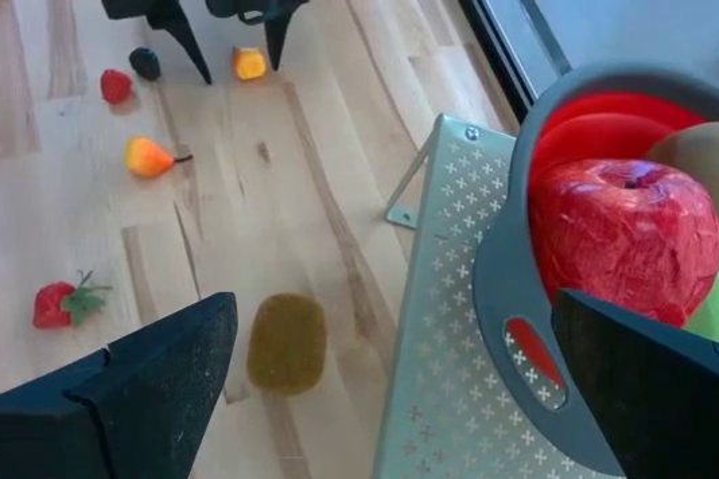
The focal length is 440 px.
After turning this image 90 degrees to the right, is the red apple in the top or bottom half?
bottom
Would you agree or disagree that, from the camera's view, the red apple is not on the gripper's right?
disagree
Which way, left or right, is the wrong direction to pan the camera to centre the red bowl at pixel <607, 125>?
left
